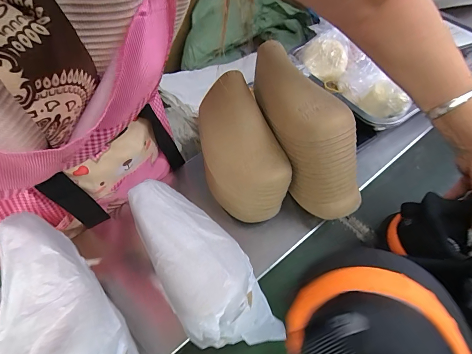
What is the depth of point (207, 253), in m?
0.352
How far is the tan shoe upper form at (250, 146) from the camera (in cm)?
46.0
